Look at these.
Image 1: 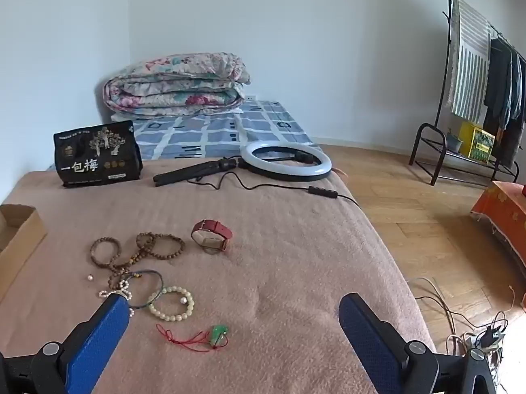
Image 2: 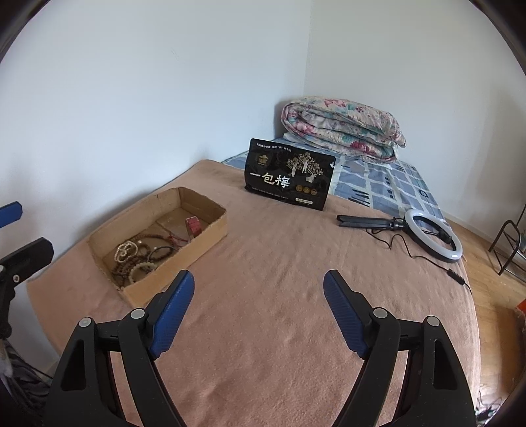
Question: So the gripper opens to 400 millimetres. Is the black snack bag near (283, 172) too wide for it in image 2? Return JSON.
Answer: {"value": false}

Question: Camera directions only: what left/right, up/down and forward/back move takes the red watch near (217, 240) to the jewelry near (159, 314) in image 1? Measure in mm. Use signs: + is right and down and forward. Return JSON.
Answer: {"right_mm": -70, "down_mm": 88, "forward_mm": -108}

